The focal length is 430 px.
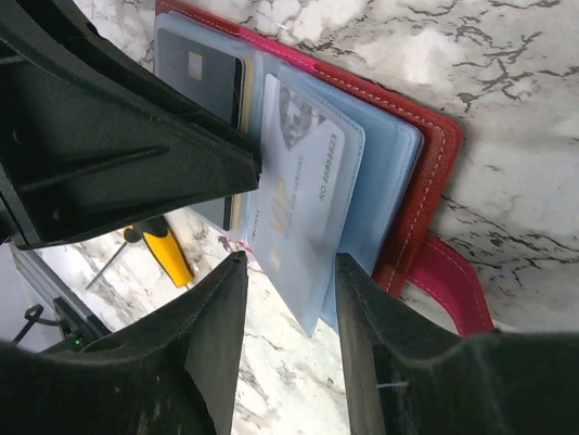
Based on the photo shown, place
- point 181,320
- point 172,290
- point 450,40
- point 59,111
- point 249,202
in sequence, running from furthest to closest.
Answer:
point 172,290, point 249,202, point 59,111, point 450,40, point 181,320

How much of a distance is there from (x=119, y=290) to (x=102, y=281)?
41 mm

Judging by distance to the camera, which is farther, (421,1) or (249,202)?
(249,202)

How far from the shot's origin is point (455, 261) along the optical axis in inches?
5.44

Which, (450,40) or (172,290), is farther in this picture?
(172,290)

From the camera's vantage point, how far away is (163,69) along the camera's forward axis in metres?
0.200

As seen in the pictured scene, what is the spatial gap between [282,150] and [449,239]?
70 mm

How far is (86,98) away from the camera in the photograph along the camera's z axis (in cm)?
13.6

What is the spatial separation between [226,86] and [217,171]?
0.043m

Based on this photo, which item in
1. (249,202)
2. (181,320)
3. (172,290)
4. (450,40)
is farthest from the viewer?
(172,290)

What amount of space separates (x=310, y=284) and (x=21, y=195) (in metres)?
0.108

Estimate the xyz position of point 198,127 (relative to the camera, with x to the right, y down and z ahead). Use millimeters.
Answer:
(-33, -33, 154)

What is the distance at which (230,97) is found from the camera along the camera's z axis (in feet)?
0.584

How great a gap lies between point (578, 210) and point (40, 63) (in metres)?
0.156

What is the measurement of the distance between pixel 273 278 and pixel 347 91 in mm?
96

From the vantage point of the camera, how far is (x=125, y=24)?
0.233 meters

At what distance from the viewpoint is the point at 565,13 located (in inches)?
3.78

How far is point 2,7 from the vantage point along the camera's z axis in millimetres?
120

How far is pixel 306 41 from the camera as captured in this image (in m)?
0.152

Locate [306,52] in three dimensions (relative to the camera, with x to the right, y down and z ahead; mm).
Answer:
(6, -60, 154)

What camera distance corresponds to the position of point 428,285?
0.147 m

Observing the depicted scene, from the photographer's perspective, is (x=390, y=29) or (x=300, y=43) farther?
(x=300, y=43)

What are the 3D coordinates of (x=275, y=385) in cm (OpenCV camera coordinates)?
(-0.8, 10.1, 25.7)
